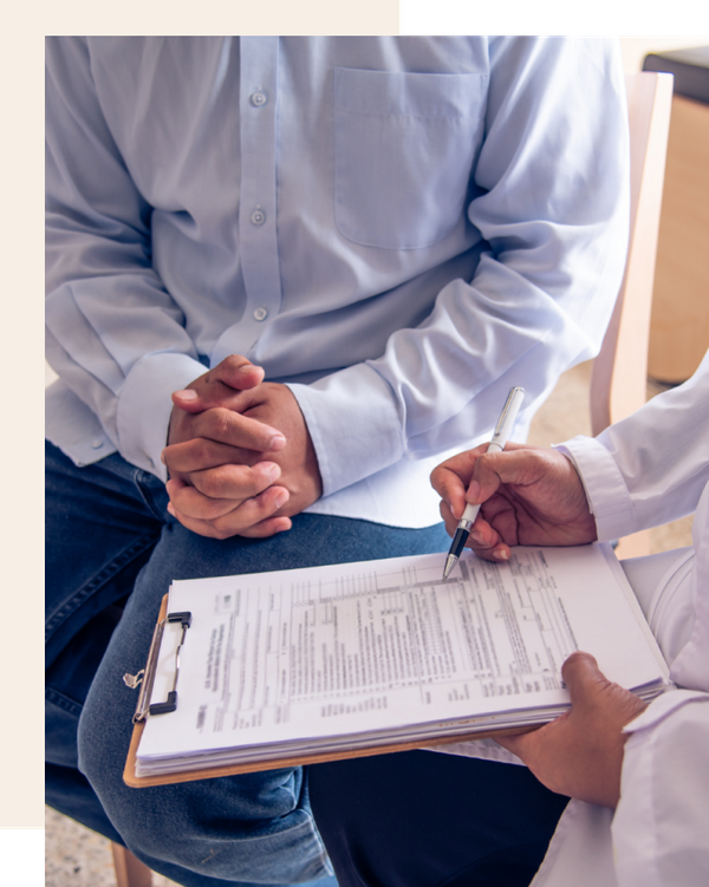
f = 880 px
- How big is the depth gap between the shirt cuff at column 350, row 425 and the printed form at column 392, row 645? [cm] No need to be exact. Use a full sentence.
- Along the viewing axis, the shirt cuff at column 350, row 425 lies beyond the printed form at column 392, row 645 by 13 cm.
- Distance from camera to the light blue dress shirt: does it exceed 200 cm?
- No
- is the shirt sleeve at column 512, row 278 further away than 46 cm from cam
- Yes
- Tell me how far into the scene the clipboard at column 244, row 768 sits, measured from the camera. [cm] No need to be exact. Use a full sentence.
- From the viewpoint of this photo, the clipboard at column 244, row 768 is 49 cm away.
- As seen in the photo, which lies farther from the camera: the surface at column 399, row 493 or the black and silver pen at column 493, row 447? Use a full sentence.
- Comparing how far the surface at column 399, row 493 and the black and silver pen at column 493, row 447 are from the camera, the farther is the surface at column 399, row 493.
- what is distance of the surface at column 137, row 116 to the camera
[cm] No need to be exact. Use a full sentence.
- Seen from the camera, the surface at column 137, row 116 lies at a depth of 71 cm.
